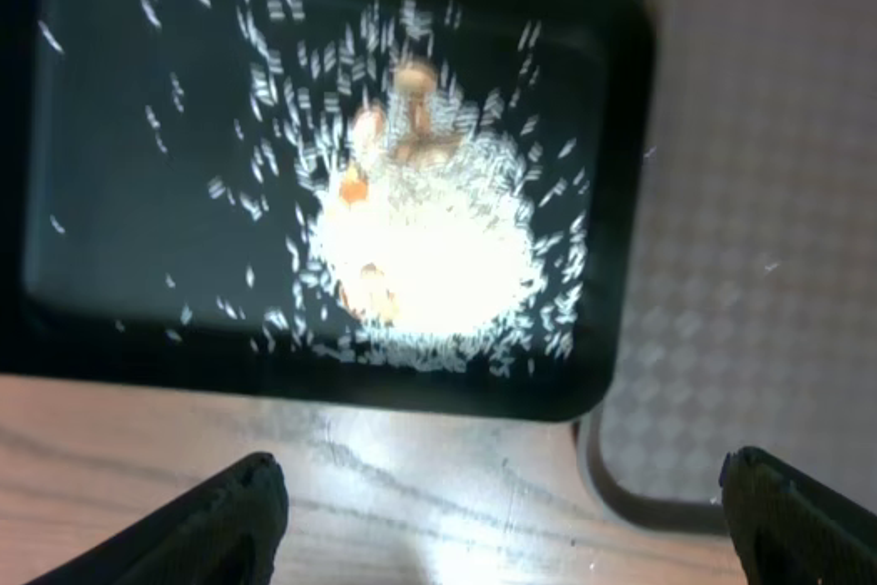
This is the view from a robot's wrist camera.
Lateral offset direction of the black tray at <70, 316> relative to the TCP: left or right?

left

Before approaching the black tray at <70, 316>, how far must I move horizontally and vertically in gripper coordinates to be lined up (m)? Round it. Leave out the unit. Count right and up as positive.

[-0.19, -0.05]

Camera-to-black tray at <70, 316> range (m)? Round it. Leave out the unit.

0.24

